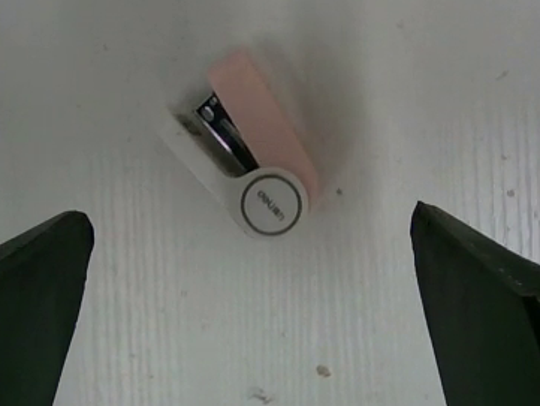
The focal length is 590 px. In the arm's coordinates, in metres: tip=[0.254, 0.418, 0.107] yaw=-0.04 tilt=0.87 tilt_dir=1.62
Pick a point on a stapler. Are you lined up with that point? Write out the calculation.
Stapler: at (252, 158)
Spot straight below the gripper: (272, 201)
Offset right in the image ≈ -0.009 m
Offset up in the image ≈ 0.015 m
Image right, in the arm's axes = (cos(yaw), sin(yaw)) = (cos(-0.04), sin(-0.04)) = (0.999, -0.040)
Image up, in the arm's axes = (-sin(yaw), cos(yaw)) = (0.040, 0.999)
Move = offset right × image right + offset up × image up = -0.009 × (0.999, -0.040) + 0.015 × (0.040, 0.999) = (-0.008, 0.015) m
New position = tip + move = (0.254, 0.418) + (-0.008, 0.015) = (0.246, 0.433) m
Distance to move = √((-0.008)² + 0.015²) = 0.017 m
Lined up (within 0.02 m)? 0.017 < 0.02, so yes
